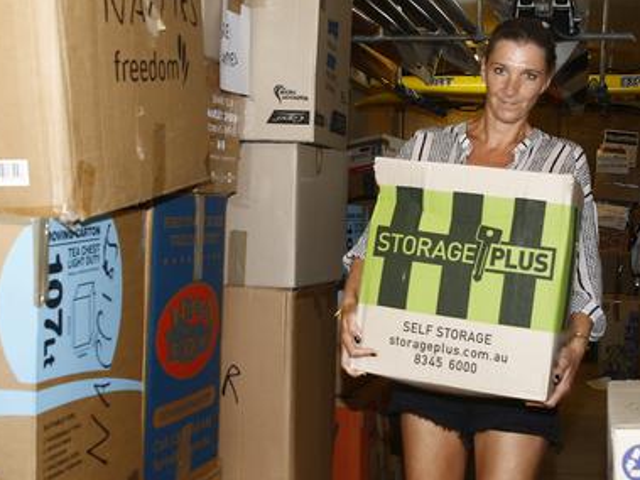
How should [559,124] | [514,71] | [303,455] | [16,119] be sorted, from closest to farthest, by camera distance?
1. [16,119]
2. [514,71]
3. [303,455]
4. [559,124]

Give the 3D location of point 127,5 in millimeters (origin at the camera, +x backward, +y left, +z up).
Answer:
(-1908, 346, 420)

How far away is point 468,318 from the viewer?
6.45 feet

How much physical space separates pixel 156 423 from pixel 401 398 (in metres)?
0.52

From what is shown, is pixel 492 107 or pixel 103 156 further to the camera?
pixel 492 107

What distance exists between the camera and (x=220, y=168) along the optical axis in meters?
2.58

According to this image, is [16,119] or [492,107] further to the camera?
[492,107]

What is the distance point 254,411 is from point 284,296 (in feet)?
1.01

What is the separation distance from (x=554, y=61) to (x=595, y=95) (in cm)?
530

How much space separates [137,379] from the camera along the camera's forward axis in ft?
6.98

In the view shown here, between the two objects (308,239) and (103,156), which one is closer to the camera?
(103,156)

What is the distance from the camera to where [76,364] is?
1.85m

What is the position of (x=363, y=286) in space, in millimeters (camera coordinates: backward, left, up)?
(-2073, -85, -90)

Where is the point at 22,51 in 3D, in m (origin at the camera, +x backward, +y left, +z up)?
(-1.70, 0.47, 0.30)

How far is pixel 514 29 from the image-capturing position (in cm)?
222

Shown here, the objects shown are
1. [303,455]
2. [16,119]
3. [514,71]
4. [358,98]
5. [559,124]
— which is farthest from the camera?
[559,124]

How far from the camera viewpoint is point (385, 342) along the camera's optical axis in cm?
203

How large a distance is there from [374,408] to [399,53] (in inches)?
83.4

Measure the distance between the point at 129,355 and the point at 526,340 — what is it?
759mm

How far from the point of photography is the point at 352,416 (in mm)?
3433

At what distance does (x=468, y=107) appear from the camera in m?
9.22

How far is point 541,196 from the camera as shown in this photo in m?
1.95

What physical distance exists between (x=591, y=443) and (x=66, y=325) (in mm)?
4308
